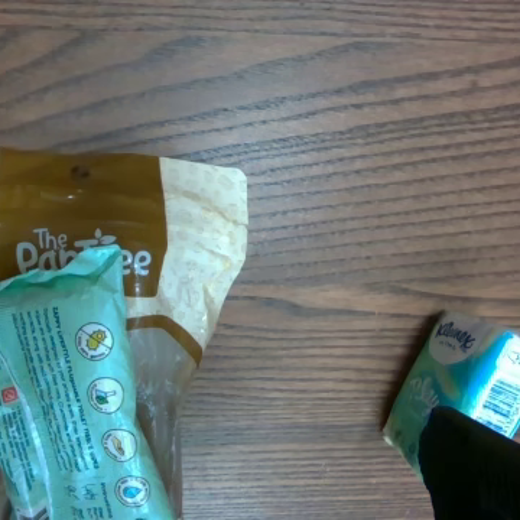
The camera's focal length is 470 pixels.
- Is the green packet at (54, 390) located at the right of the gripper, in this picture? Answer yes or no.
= No.
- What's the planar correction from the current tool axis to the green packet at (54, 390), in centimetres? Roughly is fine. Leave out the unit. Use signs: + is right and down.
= -5, 4
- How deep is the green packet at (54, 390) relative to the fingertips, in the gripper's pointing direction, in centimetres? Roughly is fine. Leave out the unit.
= 5
